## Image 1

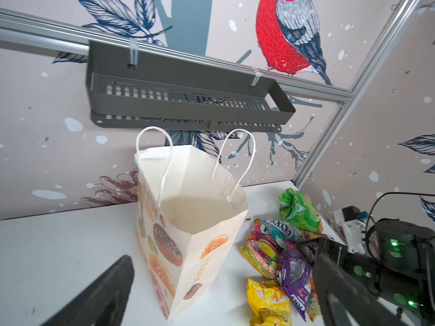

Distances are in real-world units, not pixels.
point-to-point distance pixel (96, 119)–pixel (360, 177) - 81.5 cm
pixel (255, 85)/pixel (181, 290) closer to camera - pixel (181, 290)
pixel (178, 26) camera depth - 38.1 cm
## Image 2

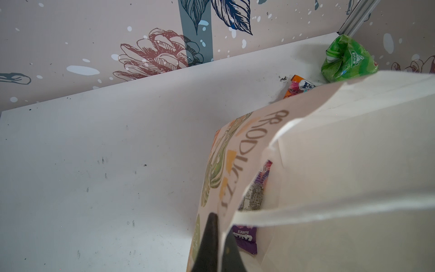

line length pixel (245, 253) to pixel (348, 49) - 53.0 cm
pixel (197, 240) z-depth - 11.2 cm
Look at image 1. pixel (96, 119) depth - 28.7 cm
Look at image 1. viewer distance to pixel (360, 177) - 66.4 cm
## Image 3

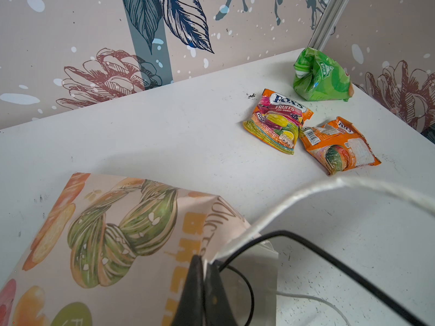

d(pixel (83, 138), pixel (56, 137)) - 6.2 cm
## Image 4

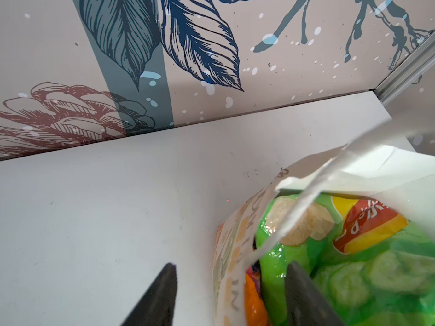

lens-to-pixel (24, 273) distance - 29.6 cm
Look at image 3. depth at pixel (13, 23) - 29.9 cm
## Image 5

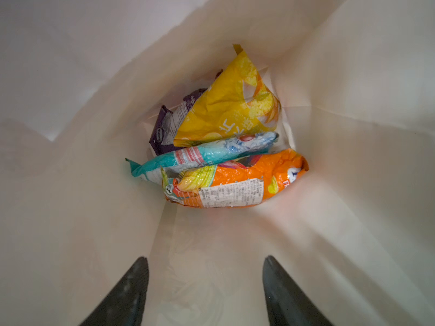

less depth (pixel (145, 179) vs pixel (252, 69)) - pixel (252, 69)
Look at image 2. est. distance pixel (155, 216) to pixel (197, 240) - 24.2 cm
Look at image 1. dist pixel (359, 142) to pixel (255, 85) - 48.2 cm
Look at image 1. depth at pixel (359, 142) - 66.2 cm
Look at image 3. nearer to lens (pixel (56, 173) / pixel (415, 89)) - pixel (56, 173)
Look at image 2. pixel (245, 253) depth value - 28.3 cm
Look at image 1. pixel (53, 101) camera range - 37.7 cm
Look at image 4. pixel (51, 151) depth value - 38.3 cm
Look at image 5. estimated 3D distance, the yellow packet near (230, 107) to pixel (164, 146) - 11.4 cm
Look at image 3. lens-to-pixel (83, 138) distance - 39.9 cm
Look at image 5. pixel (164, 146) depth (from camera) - 26.2 cm
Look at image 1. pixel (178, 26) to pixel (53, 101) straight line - 29.2 cm
